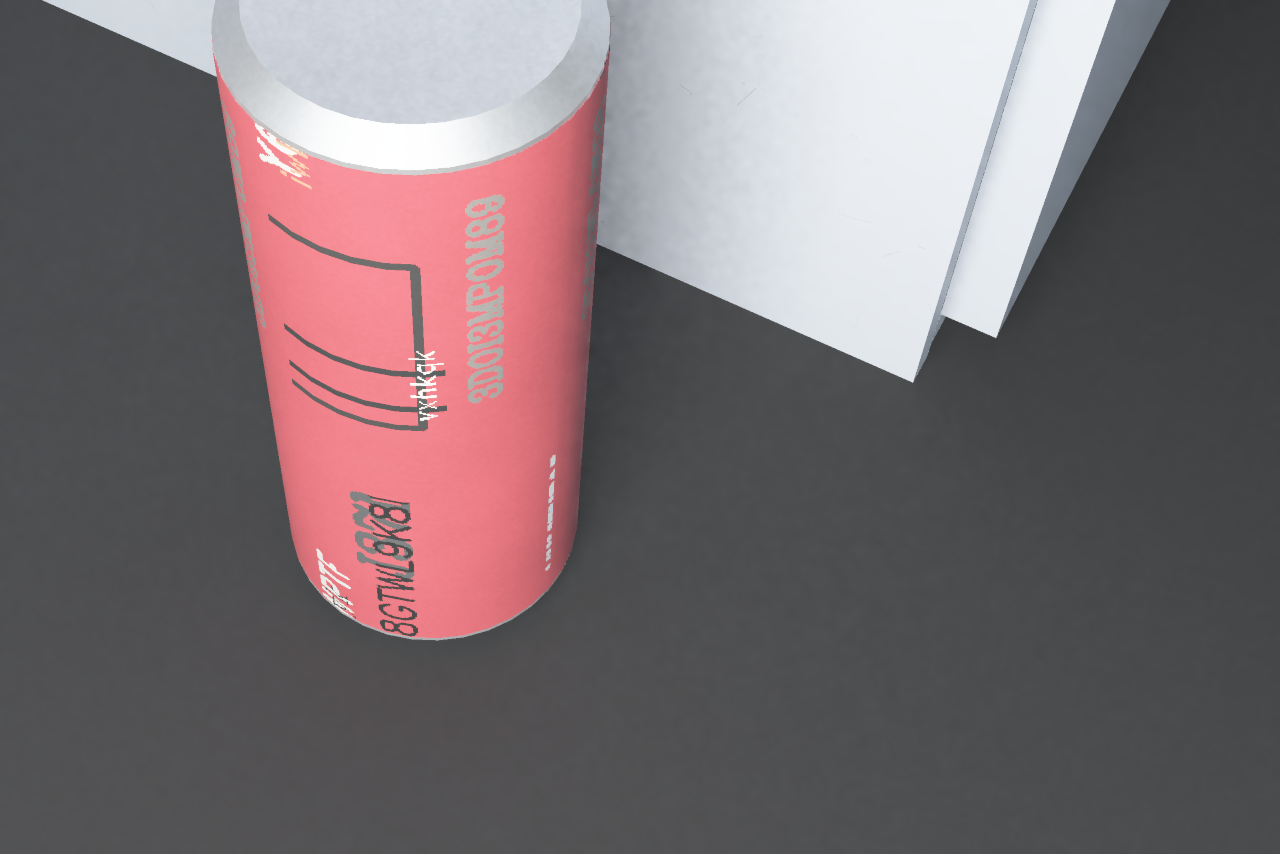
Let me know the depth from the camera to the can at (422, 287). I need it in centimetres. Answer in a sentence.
The photo places the can at (422, 287) at a depth of 26.8 cm.
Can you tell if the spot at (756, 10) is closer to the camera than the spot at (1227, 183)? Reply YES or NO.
YES.
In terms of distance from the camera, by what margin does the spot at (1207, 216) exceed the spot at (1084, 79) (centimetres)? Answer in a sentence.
With the spot at (1084, 79) set to zero depth, the spot at (1207, 216) sits at 9.4 cm.
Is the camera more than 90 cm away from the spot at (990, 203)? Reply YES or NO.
NO.
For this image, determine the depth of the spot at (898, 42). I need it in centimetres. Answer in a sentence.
Measured from the camera, the spot at (898, 42) is 33.0 cm away.
